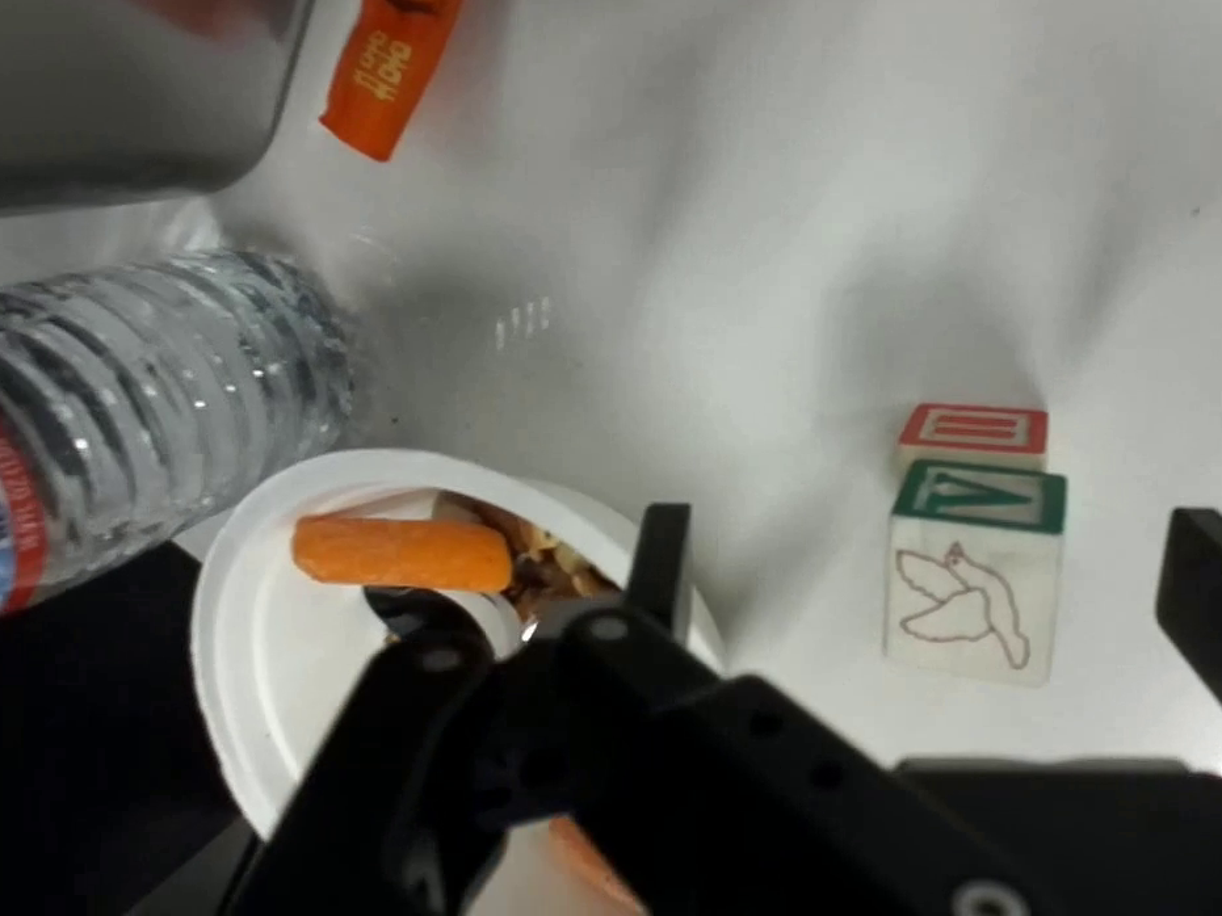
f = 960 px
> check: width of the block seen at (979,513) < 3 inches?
Yes.
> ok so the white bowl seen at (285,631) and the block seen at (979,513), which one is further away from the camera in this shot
The white bowl.
